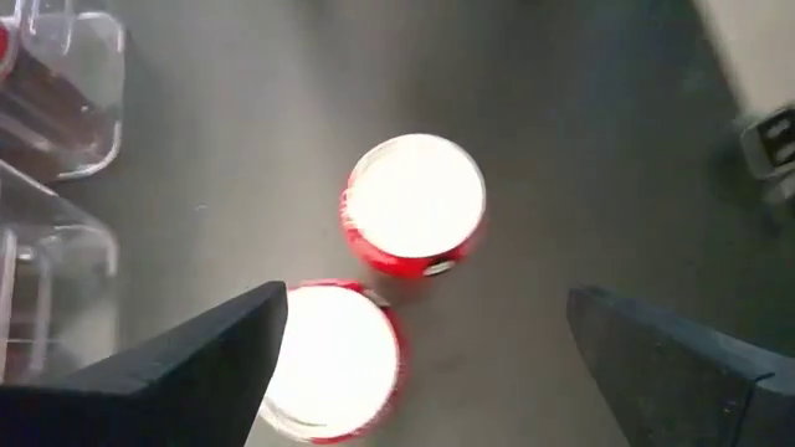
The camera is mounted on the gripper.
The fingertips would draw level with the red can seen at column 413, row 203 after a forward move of 0.065 m.
